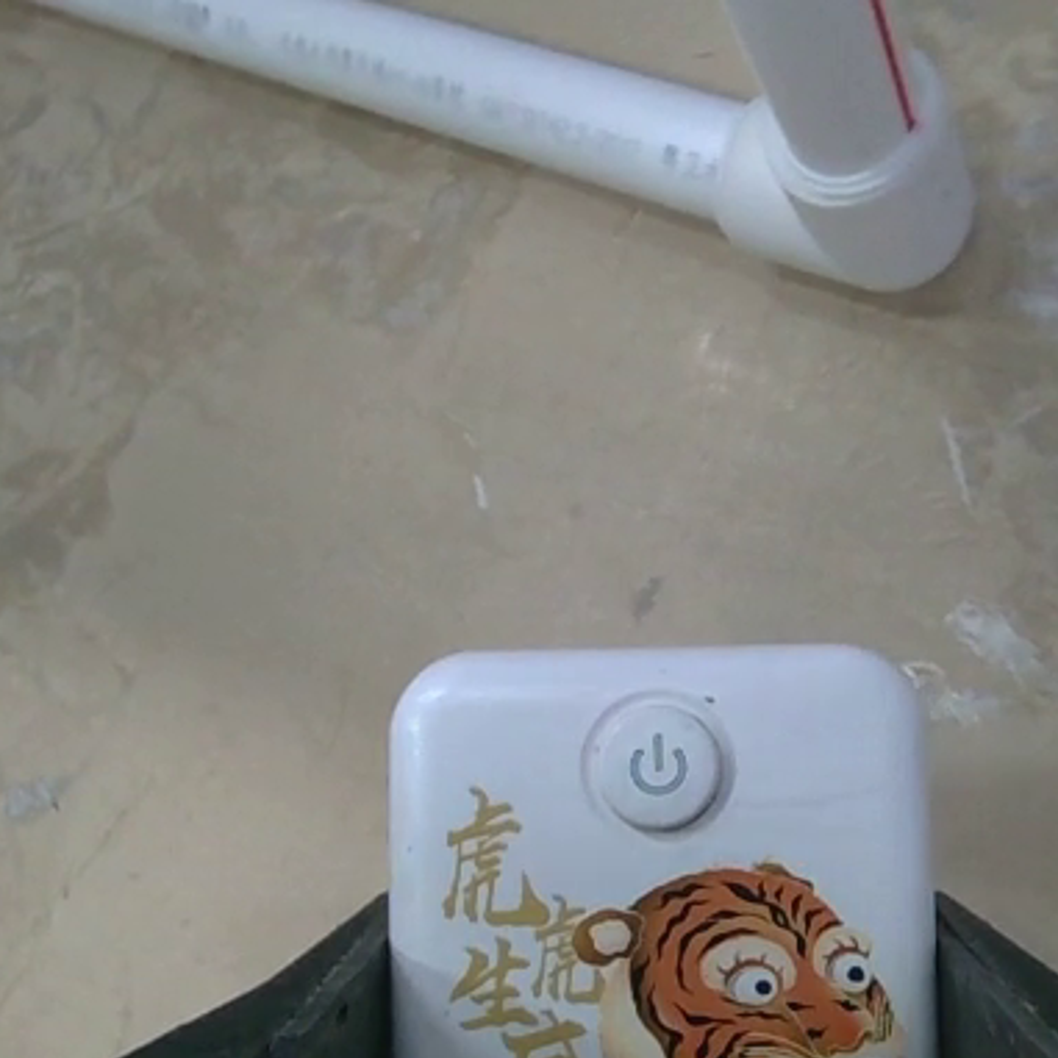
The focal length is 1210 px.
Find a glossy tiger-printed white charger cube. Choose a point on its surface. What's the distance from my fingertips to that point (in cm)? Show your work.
Where the fingertips would meet: pixel (671, 897), depth ≈ 14.8 cm
Glossy tiger-printed white charger cube: pixel (659, 928), depth ≈ 12.0 cm
Forward = object depth − fingertip depth = 12.0 − 14.8 = -2.8 cm
Right of the fingertips ≈ -0.1 cm
Down from the fingertips ≈ -0.2 cm
Straight-line distance = √(forward² + right² + down²) = √((-2.8)² + (-0.1)² + (-0.2)²) = 2.8 cm
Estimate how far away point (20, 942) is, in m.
0.326
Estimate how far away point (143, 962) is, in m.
0.311
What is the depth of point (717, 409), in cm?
27.3
